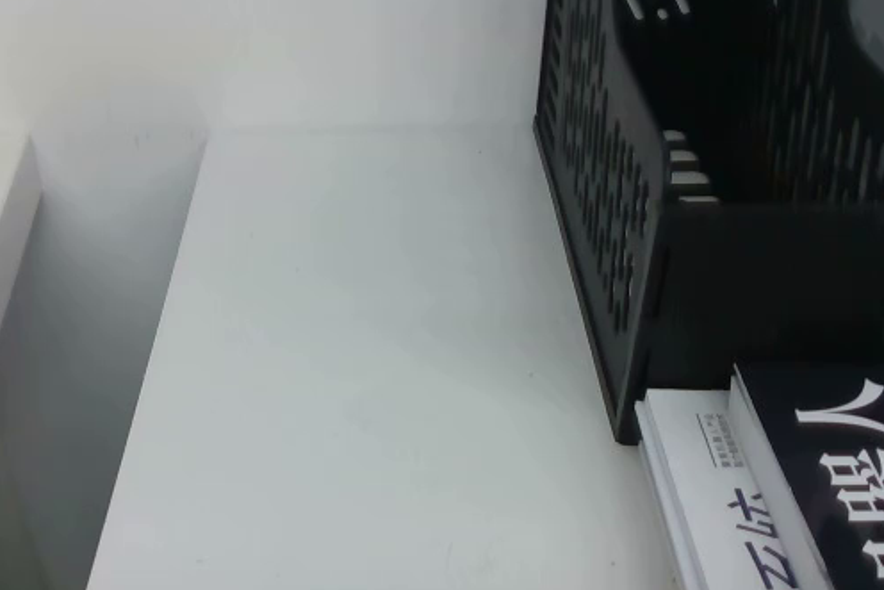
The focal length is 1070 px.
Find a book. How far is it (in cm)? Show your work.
Location: (733, 565)
Endpoints: (667, 527), (761, 498)
Apparent span = √((761 − 667)² + (527 − 498)²) = 98 px
Physical span ≈ 2.9 cm
Depth = focal length × physical span / apparent span = 1070 × 2.9 / 98 = 31.7 cm
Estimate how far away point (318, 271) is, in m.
0.48
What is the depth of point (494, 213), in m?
0.52
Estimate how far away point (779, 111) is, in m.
0.47
